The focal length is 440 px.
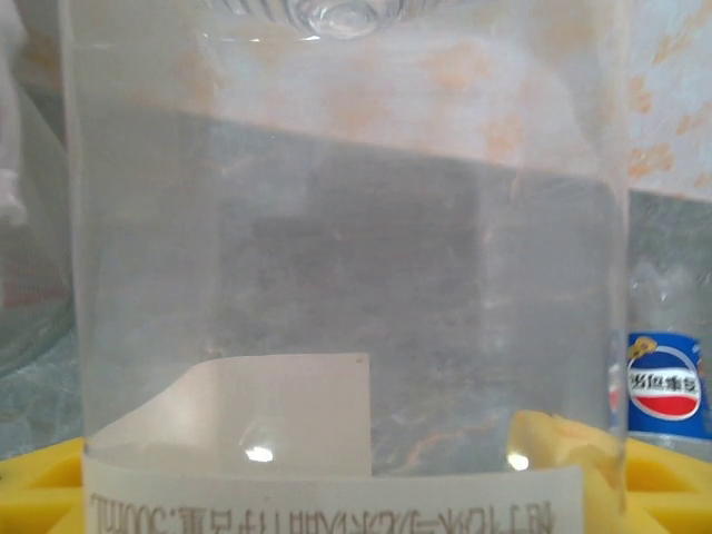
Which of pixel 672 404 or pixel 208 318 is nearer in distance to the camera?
pixel 208 318

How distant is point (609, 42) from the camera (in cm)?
30.4

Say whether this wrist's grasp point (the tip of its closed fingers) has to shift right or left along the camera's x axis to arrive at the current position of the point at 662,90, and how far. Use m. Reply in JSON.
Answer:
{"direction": "right", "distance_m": 0.245}

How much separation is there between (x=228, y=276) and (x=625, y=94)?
13.89 inches

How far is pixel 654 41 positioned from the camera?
30.5 cm

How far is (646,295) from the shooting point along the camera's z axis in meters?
0.409

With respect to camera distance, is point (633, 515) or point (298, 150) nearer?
point (633, 515)

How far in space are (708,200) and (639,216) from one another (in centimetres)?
8.8

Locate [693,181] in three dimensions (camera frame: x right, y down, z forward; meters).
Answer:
(0.346, -0.087, 0.436)

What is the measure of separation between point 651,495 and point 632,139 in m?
0.422

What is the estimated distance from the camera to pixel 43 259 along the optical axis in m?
0.262

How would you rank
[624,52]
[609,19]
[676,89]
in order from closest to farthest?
[609,19] < [624,52] < [676,89]

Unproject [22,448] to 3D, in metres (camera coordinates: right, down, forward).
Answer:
(-0.230, 0.127, 0.305)

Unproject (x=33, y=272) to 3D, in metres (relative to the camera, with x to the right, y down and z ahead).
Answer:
(-0.188, 0.002, 0.258)

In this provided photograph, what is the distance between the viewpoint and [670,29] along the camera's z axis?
296mm

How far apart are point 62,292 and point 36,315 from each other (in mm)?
22

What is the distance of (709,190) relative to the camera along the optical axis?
44.7cm

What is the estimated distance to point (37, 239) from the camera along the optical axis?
0.243 meters

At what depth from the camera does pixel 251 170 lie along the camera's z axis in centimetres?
14.7

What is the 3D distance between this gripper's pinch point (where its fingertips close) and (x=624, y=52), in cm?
35.1

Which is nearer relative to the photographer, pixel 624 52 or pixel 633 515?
pixel 633 515

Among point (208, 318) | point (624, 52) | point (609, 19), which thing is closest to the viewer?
point (208, 318)

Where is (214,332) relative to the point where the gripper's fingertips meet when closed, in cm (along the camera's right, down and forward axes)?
(-4.5, -1.4, 4.7)

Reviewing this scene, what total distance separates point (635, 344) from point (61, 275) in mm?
432

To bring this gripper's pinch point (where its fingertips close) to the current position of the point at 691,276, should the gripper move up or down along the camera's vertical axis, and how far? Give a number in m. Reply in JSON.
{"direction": "up", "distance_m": 0.026}

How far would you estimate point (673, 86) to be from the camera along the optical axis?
33.6 centimetres
